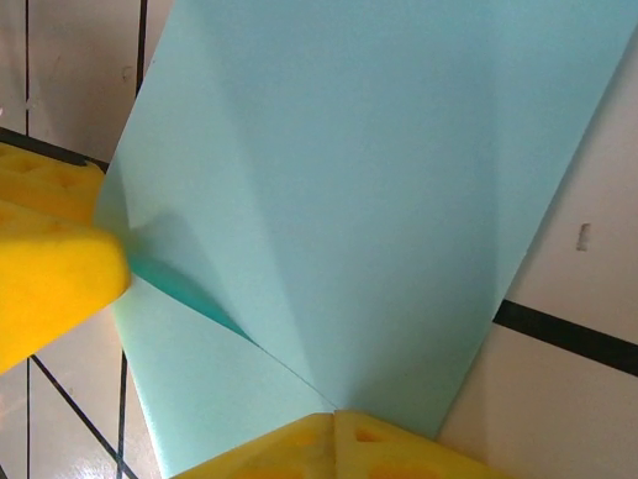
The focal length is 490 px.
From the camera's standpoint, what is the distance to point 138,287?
0.468ft

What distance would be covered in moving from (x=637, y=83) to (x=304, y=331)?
0.070 metres

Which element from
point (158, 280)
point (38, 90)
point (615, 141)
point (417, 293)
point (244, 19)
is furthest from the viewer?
point (38, 90)

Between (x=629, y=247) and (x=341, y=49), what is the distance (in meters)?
0.058

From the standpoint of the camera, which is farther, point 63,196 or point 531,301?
point 63,196

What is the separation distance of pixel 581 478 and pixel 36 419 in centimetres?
24.9

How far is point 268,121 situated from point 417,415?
66mm

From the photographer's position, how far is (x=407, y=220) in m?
0.082

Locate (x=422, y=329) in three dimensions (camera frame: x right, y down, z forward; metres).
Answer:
(0.017, 0.015, 0.081)

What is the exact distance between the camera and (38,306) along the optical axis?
0.106 m

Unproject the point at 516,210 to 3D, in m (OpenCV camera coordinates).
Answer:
(0.028, -0.004, 0.070)

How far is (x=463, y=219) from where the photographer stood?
7.5cm

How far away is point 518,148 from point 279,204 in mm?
51

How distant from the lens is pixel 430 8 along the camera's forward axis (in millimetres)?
77

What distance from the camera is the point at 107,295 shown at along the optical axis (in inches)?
4.46

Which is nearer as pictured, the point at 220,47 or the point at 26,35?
the point at 220,47

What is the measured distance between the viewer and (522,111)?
0.224 feet

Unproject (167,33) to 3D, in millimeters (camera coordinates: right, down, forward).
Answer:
(-40, -54, 129)

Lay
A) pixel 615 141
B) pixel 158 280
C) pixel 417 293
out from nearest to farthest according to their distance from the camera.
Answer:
pixel 615 141
pixel 417 293
pixel 158 280

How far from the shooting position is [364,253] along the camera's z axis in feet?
0.291

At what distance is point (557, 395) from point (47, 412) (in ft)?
0.752

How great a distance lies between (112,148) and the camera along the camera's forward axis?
15.7cm

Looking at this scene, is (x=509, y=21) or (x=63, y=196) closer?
(x=509, y=21)
